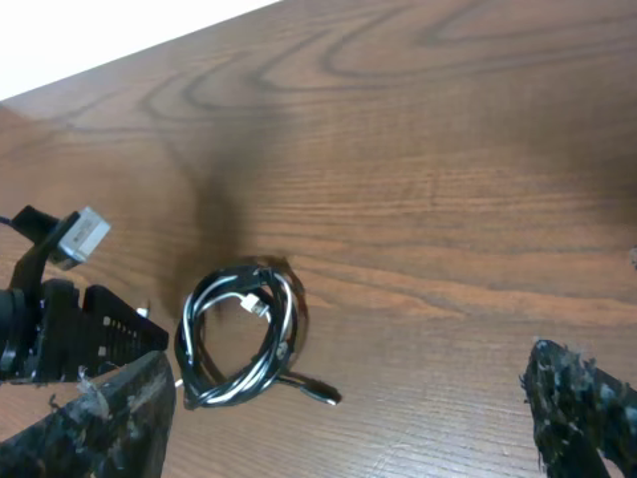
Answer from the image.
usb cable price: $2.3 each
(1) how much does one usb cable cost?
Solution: $2.3
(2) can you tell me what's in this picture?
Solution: a coiled bundle of black and white cables lies on a brown wood-grain surface, with a black gripper-like device at the left and dark, ragged-looking gripper fingers at the bottom corners.
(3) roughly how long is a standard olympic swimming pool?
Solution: 50 metres
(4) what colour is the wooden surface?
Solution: brown
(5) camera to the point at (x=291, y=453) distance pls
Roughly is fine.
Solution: About 13 inches.
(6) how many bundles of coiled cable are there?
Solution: just one
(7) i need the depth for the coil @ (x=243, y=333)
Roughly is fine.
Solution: Roughly 15 inches.
